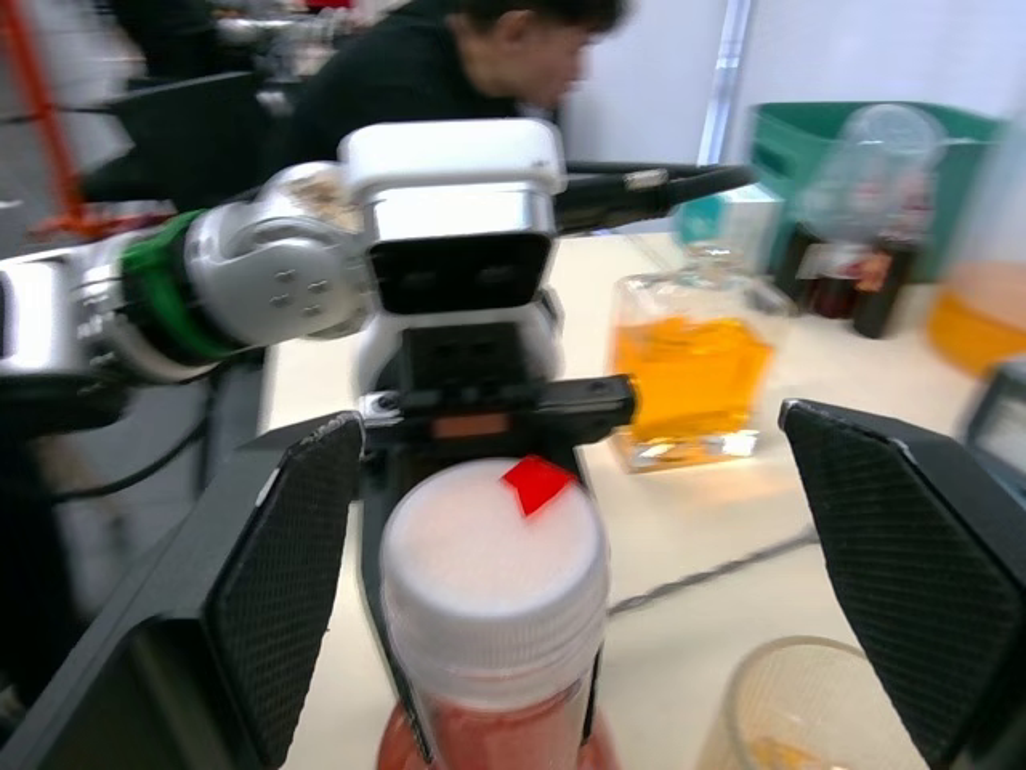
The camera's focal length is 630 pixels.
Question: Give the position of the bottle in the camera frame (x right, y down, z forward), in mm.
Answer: 111, -32, 370

